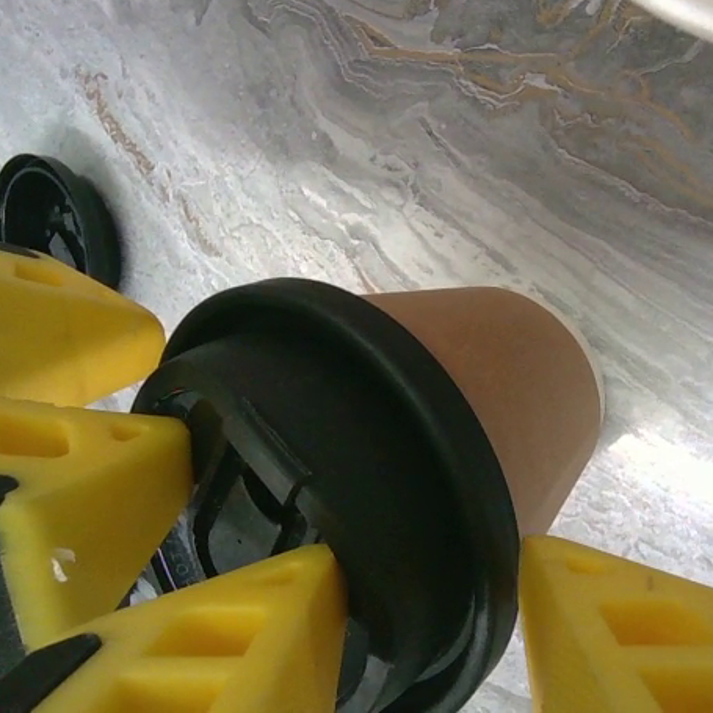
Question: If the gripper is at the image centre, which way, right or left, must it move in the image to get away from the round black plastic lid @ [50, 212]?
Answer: right

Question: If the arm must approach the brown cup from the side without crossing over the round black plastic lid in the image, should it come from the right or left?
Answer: right

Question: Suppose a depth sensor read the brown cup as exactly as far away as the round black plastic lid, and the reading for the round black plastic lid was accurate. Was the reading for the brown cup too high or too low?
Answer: too high

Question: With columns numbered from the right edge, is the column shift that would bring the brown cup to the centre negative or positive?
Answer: positive

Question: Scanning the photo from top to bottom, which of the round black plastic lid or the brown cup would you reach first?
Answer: the round black plastic lid

